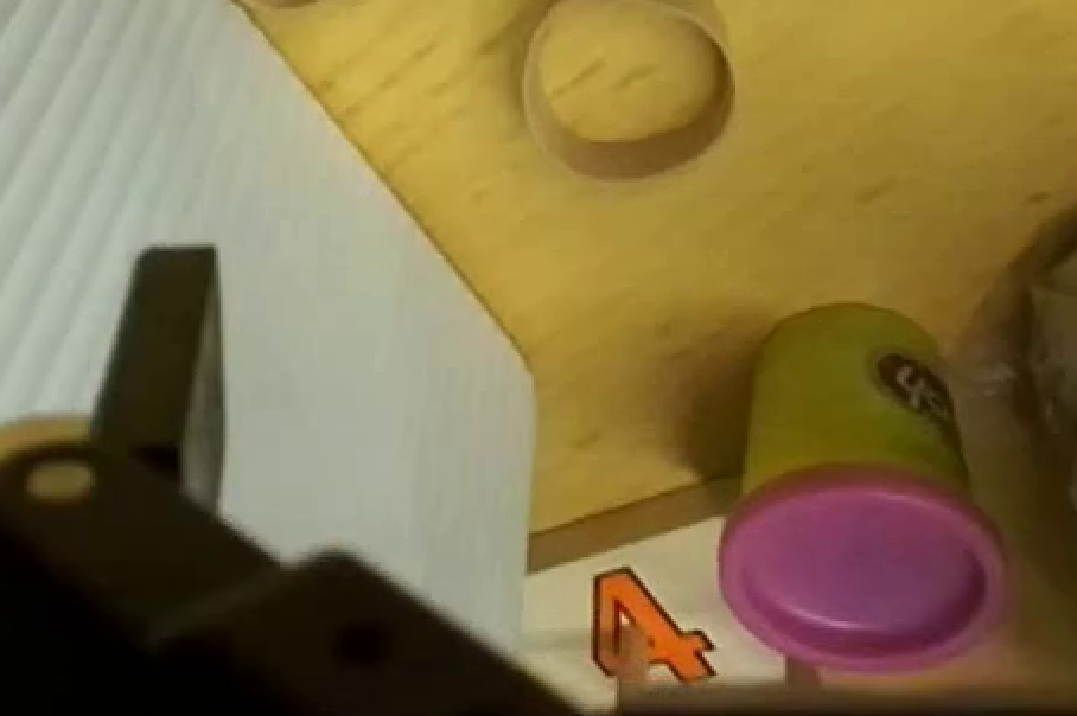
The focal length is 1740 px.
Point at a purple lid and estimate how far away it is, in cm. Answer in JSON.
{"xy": [864, 567], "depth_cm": 31.8}
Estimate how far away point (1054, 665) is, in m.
0.400
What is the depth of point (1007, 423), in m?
0.358
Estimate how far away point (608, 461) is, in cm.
39.1
